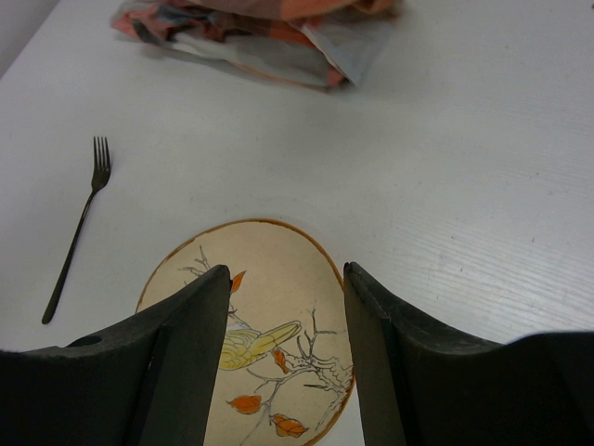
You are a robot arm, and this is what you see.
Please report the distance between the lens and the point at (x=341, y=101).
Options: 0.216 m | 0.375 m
0.375 m
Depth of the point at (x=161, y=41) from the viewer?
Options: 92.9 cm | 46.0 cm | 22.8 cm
46.0 cm
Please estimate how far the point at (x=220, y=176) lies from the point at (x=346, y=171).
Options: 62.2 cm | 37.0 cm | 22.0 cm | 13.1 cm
13.1 cm
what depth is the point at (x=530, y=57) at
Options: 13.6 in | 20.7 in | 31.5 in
13.6 in
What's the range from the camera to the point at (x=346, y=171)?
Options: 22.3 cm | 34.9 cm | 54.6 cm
34.9 cm
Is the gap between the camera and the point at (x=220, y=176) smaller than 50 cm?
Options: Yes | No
Yes
